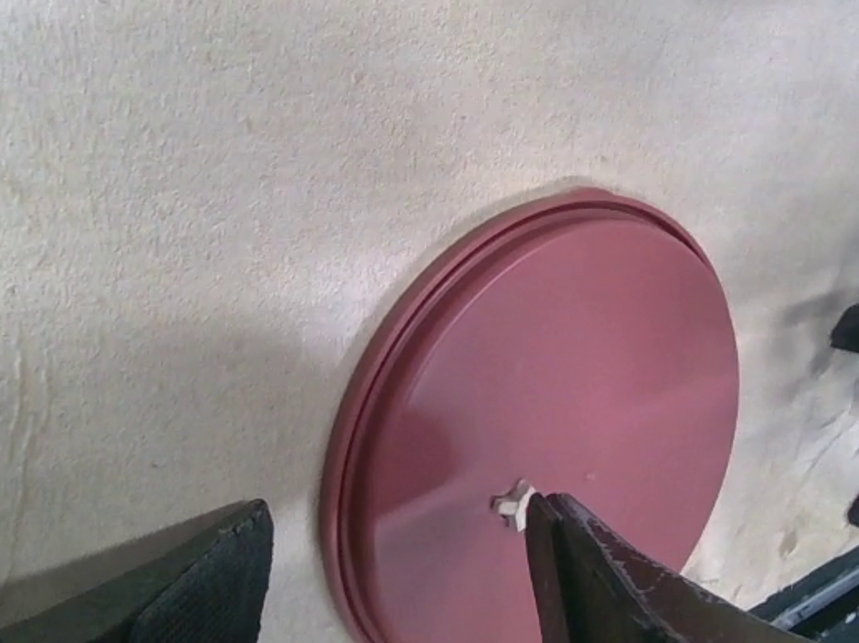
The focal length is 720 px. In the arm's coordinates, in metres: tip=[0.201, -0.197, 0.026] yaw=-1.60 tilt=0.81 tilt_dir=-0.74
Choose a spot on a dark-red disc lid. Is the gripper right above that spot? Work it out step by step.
Dark-red disc lid: pixel (548, 372)
Where the gripper would land: (386, 484)
Error right in the image ≈ 0.044 m
Error up in the image ≈ 0.019 m
Image right, in the arm's axes = (cos(yaw), sin(yaw)) = (cos(-1.60), sin(-1.60)) = (-0.029, -1.000)
Image up, in the arm's axes = (-sin(yaw), cos(yaw)) = (1.000, -0.029)
Move = error right × image right + error up × image up = 0.044 × (-0.029, -1.000) + 0.019 × (1.000, -0.029) = (0.018, -0.045) m
Goal = tip + move = (0.201, -0.197) + (0.018, -0.045) = (0.219, -0.242) m
Length of the move = √(0.018² + (-0.045)²) = 0.048 m
Lined up (within 0.02 m)? 0.048 ≥ 0.02, so no
